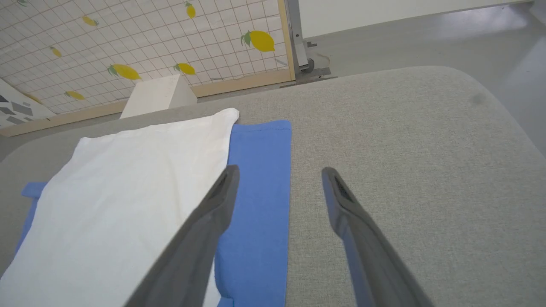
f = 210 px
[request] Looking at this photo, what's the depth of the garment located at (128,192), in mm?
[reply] Approx. 320 mm.
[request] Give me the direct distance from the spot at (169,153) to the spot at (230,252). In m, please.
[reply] Approx. 0.200 m.
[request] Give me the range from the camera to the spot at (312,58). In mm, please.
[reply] Approx. 983 mm.
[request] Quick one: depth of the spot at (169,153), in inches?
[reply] Approx. 13.8 in.
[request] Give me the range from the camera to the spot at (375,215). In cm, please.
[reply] Approx. 24.1 cm.
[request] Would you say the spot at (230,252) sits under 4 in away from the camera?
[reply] No.
